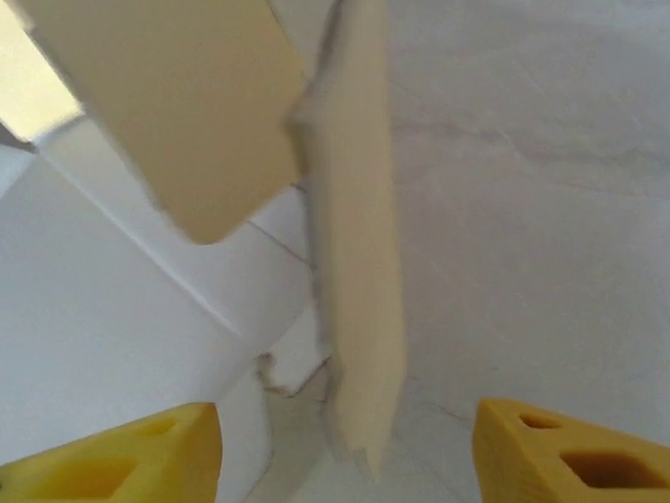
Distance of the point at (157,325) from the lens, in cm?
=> Approximately 21.8cm
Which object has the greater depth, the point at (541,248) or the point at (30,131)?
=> The point at (30,131)
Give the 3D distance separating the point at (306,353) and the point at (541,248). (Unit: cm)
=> Approximately 9.7cm
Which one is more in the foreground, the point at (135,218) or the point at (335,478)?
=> The point at (335,478)
